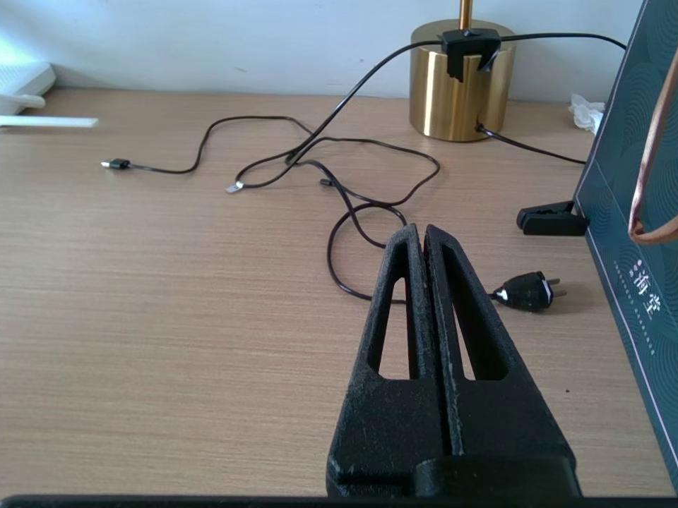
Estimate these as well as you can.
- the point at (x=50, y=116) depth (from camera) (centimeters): 59
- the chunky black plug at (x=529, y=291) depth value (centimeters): 35
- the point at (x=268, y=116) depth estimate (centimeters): 61
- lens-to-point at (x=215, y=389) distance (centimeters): 33
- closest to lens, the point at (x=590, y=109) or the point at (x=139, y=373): point at (x=139, y=373)
